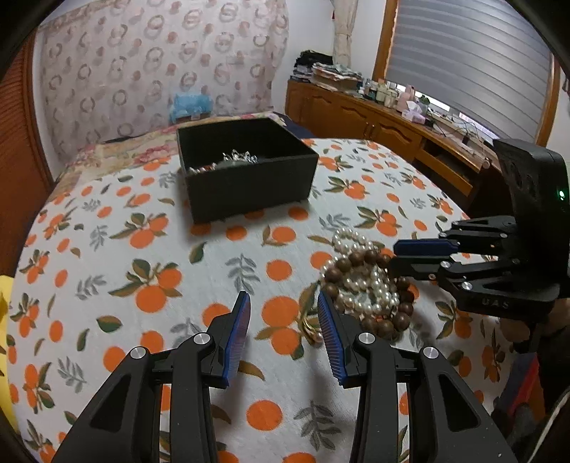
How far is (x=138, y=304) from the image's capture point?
13.5 centimetres

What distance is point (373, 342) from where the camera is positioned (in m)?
0.07

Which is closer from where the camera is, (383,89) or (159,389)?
(159,389)

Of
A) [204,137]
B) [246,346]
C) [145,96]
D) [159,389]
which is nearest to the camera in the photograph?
[159,389]

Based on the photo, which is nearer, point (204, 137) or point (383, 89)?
point (204, 137)

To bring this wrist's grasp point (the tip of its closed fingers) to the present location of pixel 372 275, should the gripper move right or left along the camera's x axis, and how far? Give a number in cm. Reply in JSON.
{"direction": "right", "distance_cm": 7.2}

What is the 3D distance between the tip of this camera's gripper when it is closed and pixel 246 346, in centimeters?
4.2

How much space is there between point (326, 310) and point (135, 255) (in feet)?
0.54

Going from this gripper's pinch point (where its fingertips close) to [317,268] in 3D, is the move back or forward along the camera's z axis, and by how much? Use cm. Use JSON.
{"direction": "forward", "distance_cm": 5.1}

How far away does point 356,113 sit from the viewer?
1335 mm

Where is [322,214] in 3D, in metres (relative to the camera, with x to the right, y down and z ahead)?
(0.040, -0.029, 0.229)

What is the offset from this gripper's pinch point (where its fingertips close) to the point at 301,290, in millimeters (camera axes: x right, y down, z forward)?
(13, 2, 36)

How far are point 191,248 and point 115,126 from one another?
2038 millimetres

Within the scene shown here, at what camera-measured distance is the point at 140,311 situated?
0.433ft

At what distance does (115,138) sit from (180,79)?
0.77 m

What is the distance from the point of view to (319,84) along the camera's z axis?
1.52m

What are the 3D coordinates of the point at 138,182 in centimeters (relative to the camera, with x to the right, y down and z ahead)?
(-19.0, -7.7, 23.0)

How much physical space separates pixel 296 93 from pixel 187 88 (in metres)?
1.04

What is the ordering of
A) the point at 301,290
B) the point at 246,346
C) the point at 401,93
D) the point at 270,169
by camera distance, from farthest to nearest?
the point at 401,93 > the point at 270,169 > the point at 301,290 > the point at 246,346

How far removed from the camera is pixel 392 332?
0.14 m

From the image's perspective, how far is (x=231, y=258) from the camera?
177 mm

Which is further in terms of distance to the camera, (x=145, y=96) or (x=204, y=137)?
(x=145, y=96)

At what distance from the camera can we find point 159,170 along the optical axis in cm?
25.1

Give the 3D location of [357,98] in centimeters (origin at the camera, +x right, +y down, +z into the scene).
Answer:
(54.8, -108.6, 133.0)

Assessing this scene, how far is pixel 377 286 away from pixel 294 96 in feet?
7.40

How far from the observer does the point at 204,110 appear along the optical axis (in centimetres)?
157.5

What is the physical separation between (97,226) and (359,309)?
0.896 ft
